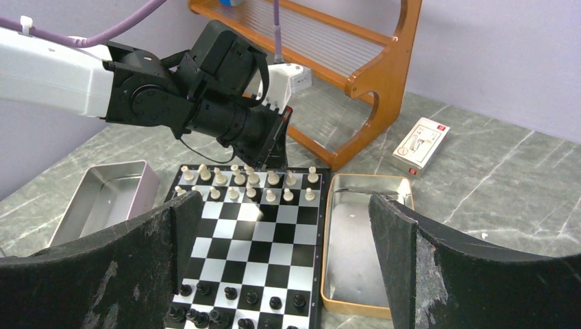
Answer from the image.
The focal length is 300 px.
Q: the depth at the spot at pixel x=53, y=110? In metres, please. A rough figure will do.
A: Approximately 0.60 metres.
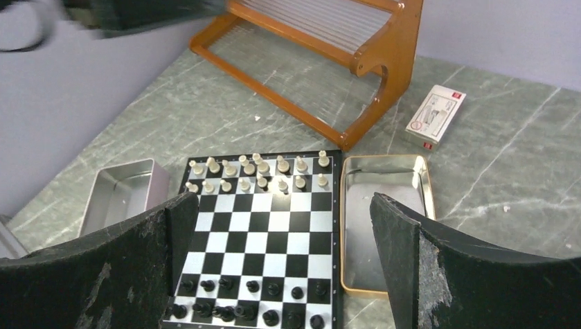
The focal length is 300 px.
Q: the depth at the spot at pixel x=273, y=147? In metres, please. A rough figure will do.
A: Approximately 0.55 metres.
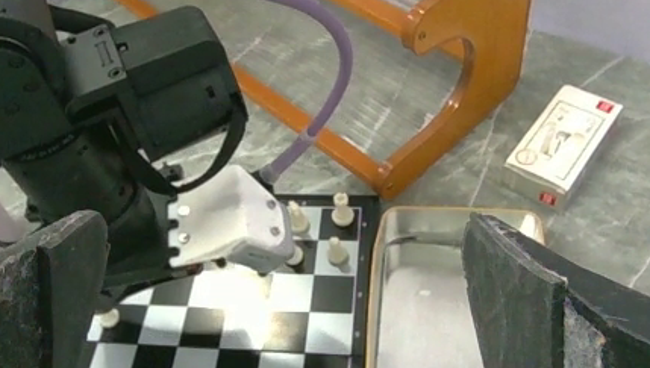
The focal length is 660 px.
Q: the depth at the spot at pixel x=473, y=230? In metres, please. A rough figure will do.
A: Approximately 0.14 metres.
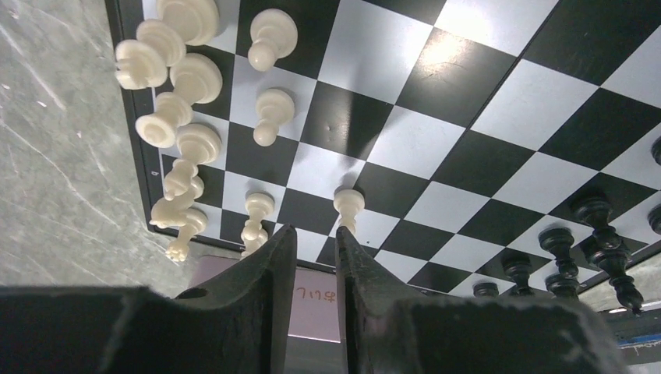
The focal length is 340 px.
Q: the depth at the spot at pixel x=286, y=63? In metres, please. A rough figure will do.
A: Approximately 0.12 metres.
